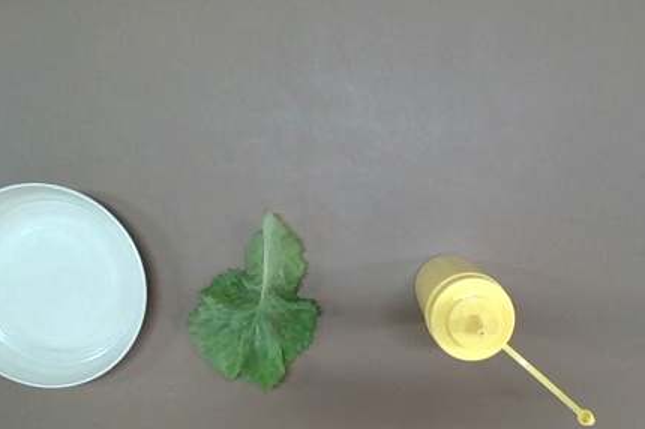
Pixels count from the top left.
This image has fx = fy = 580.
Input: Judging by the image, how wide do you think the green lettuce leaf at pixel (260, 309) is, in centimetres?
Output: approx. 14 centimetres
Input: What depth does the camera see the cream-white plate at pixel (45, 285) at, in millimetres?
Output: approx. 569 millimetres
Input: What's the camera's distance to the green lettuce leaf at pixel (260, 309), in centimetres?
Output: approx. 56 centimetres
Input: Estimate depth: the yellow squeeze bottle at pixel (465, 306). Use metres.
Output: approx. 0.41 metres
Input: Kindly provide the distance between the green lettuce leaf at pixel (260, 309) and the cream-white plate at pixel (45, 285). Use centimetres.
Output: approx. 22 centimetres
